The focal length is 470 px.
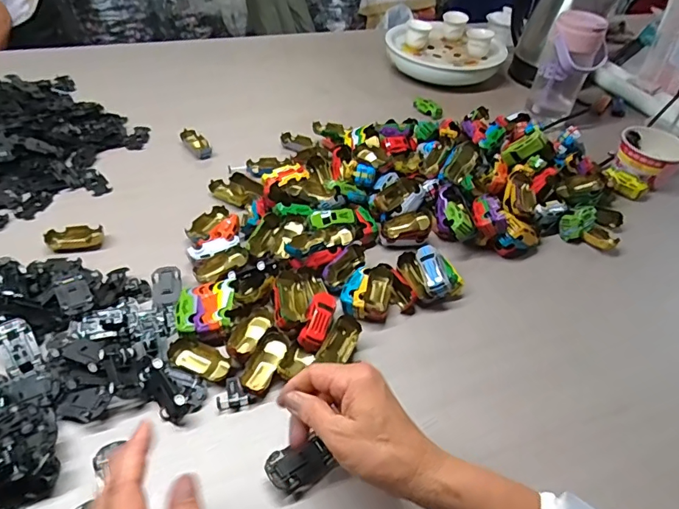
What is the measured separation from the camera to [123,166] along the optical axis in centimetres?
69.6

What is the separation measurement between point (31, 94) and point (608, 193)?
37.27 inches

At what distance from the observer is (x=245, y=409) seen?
0.441m

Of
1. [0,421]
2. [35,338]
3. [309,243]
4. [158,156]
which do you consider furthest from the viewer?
[158,156]

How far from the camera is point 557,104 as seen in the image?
2.821 feet

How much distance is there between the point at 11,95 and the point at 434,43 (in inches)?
32.51

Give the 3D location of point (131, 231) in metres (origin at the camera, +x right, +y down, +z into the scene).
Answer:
(-0.264, -0.029, 0.593)

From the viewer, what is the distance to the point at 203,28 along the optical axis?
6.841 ft

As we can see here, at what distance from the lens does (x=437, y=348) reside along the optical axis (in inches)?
20.31

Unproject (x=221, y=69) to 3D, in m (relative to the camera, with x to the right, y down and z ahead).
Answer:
(-0.249, -0.393, 0.988)

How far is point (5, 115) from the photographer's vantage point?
739 mm

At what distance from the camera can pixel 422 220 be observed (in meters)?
0.605

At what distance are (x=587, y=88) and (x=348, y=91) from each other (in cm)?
49.9

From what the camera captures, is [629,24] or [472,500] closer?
[472,500]

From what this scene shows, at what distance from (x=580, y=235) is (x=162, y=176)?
0.594 meters

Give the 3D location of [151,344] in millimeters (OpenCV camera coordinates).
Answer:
(-187, 90, 464)

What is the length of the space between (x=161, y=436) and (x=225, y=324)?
0.384ft

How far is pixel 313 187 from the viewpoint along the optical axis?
0.638 meters

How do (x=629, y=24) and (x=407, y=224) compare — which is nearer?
(x=407, y=224)

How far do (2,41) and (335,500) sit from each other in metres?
1.305

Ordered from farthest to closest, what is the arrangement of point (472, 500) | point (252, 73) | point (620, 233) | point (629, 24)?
point (629, 24) > point (252, 73) > point (620, 233) > point (472, 500)

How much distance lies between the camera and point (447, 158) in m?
0.667

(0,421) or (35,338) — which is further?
(35,338)
